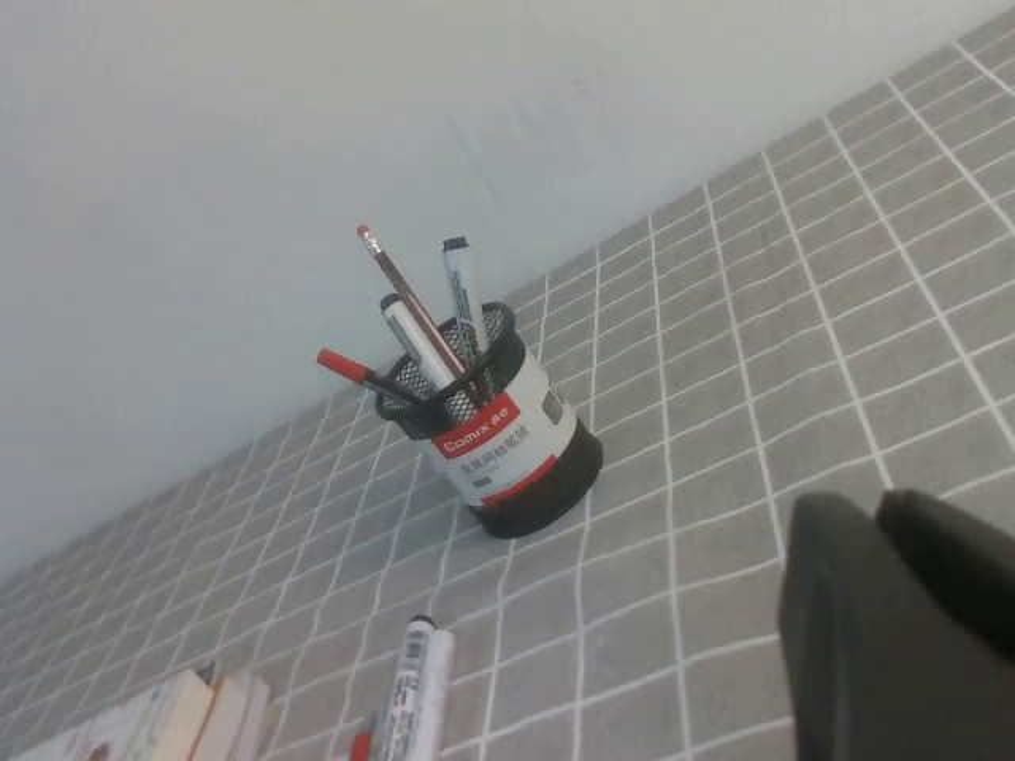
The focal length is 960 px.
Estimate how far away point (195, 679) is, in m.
0.504
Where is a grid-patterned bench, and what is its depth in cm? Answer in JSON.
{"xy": [762, 365], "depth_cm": 52.2}
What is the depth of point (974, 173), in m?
0.538
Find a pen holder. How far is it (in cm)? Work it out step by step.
Pixel: (505, 452)
Edges: (436, 466), (552, 388)
Size in the image = √((552 − 436)² + (466 − 388)²) = 140 px
Physical size ≈ 7.6 cm
Depth = focal length × physical size / size in the image = 960 × 7.6 / 140 = 52.1 cm
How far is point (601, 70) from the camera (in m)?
0.743
